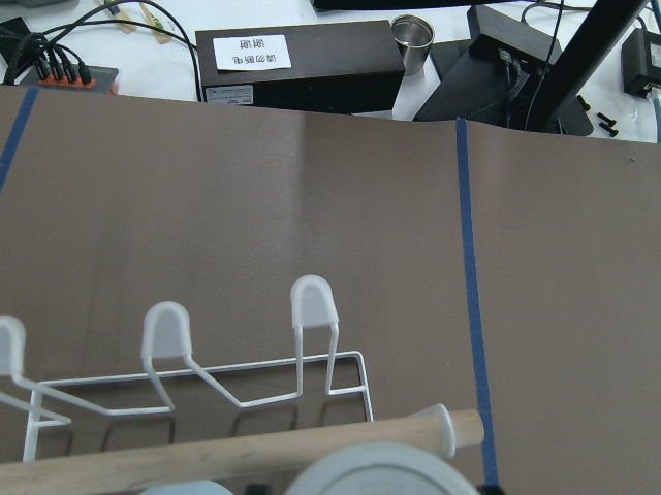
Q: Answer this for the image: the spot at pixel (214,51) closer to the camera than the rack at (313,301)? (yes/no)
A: No.
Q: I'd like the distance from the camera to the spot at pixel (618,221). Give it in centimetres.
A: 44.3 cm.
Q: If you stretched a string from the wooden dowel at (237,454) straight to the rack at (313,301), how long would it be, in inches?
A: 2.9 in.
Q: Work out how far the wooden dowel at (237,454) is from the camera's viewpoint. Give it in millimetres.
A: 171 mm.
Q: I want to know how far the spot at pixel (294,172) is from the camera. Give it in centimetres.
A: 42.6 cm.
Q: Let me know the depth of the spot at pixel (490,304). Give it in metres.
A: 0.395 m.
